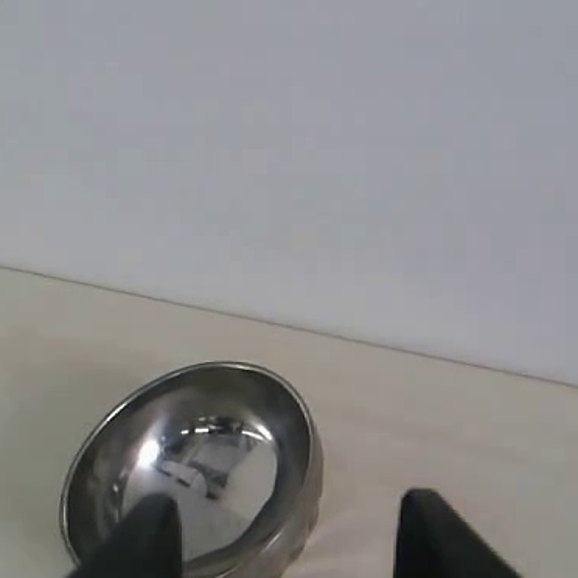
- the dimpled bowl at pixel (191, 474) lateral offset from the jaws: Left 1.9 in.
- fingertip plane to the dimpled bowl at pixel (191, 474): 10.2 in.
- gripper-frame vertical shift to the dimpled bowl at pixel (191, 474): Down 5.5 in.
